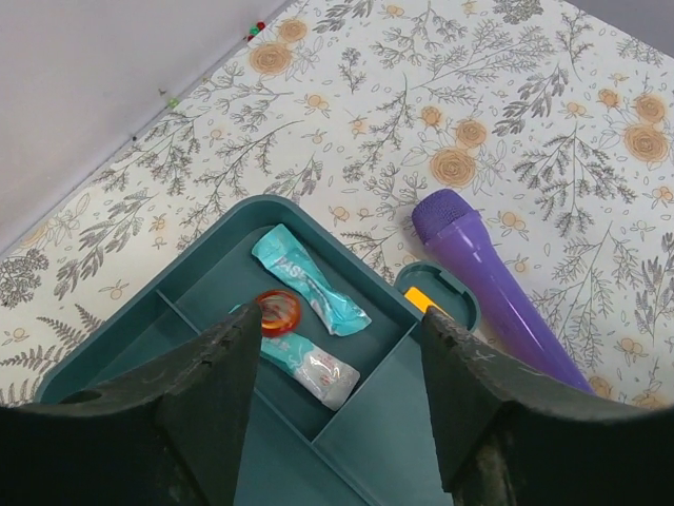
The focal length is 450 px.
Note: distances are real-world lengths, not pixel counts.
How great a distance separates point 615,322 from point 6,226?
0.48 meters

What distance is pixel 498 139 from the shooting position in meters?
0.41

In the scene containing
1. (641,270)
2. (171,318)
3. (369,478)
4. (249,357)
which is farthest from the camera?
(641,270)

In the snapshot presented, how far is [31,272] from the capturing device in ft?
1.17

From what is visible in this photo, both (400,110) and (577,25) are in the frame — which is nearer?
(400,110)

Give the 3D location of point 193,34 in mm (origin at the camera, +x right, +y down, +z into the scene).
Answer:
(-125, -190, 395)

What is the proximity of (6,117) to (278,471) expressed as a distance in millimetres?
291

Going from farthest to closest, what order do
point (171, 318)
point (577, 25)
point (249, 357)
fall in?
point (577, 25), point (171, 318), point (249, 357)

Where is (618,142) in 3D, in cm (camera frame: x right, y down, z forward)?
(25.6, -10.0, 40.5)

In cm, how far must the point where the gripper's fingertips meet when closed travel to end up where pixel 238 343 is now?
4.1

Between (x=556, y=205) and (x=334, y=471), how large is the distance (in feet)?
0.96

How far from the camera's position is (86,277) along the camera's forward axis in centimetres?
35.4

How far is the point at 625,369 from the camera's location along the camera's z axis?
33.2 cm

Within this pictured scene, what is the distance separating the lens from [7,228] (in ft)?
1.18

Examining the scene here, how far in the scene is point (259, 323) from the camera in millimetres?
145

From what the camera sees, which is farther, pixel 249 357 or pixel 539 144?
pixel 539 144

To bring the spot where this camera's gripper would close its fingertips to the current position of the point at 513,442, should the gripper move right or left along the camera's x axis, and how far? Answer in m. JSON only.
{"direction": "right", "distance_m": 0.026}

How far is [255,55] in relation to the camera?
1.430 feet

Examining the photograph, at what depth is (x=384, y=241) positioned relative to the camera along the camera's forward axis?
14.45 inches

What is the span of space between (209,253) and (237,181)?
0.530 feet

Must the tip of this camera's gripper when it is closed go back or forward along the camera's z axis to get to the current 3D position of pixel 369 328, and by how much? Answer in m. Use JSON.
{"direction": "forward", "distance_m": 0.084}

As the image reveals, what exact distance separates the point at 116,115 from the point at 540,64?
1.290 ft

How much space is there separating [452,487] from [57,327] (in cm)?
33.4

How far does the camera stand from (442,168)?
393 millimetres

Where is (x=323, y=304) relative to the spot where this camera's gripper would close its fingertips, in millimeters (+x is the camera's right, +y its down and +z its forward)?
(-7, 6, 85)

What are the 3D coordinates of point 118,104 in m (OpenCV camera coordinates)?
(-0.181, -0.122, 0.376)
